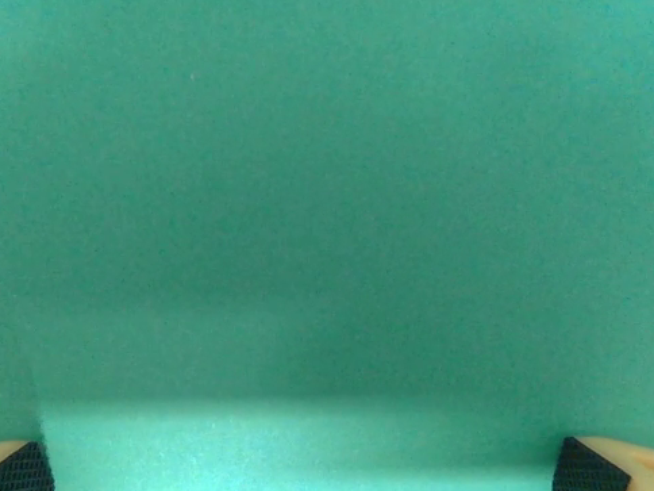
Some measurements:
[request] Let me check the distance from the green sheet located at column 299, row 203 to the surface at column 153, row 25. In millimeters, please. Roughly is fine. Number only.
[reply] 32
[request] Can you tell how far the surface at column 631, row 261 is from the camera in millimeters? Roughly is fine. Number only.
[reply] 86
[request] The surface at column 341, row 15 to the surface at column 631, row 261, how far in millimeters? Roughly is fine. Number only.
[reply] 59
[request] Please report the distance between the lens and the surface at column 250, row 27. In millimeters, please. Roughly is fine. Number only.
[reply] 74
